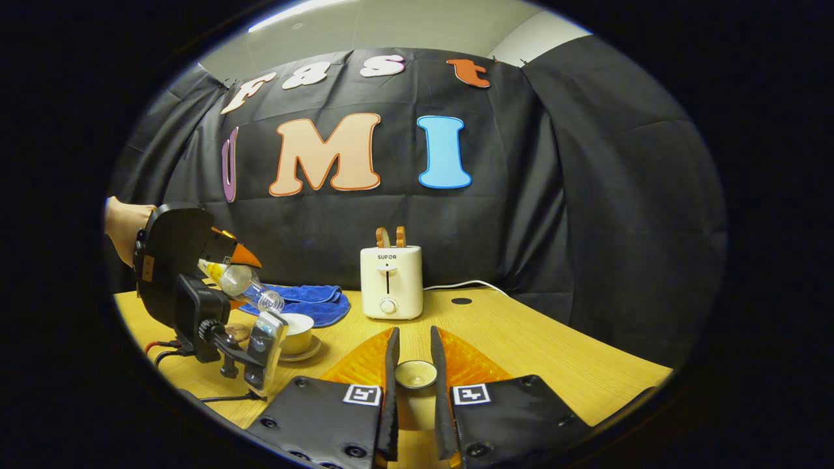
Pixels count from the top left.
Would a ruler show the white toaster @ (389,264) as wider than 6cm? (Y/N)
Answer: Y.
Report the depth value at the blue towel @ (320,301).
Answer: Around 47cm.
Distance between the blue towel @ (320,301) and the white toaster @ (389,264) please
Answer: Around 23cm.
